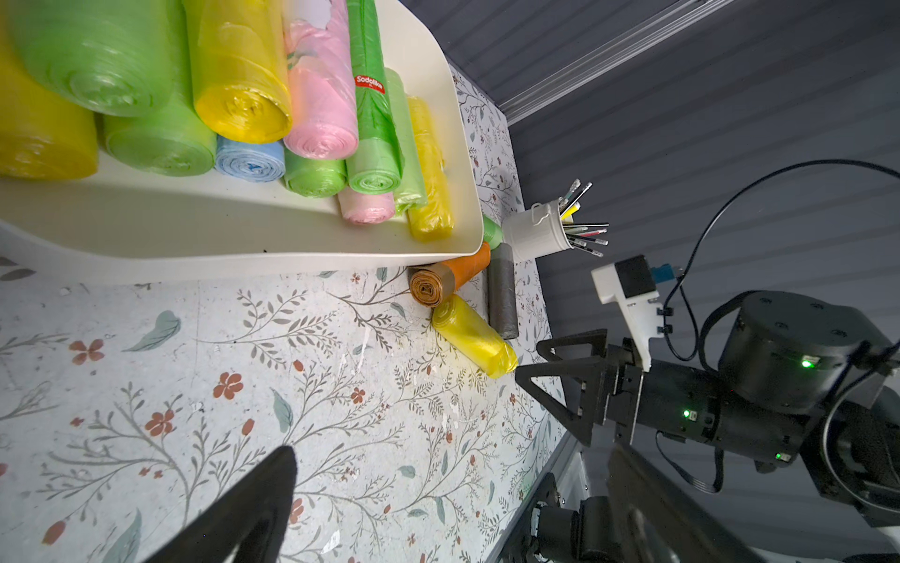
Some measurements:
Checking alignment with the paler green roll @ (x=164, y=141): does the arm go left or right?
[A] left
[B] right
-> A
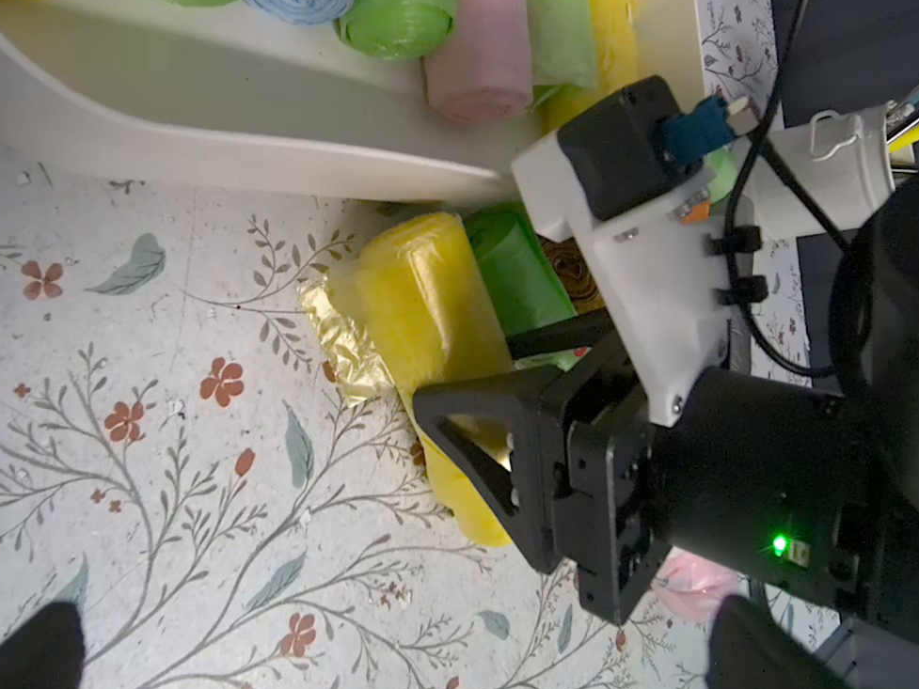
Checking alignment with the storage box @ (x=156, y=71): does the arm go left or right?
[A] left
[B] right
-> A
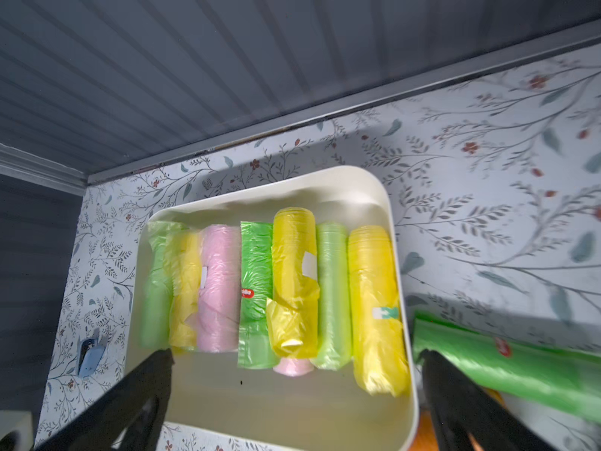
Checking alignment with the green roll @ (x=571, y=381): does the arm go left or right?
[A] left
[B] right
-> B
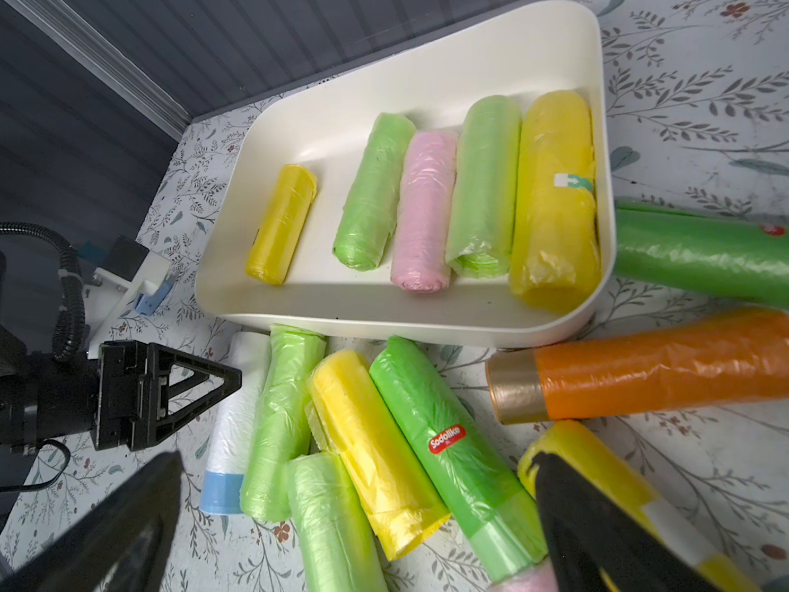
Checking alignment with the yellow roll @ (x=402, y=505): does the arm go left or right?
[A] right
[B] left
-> A
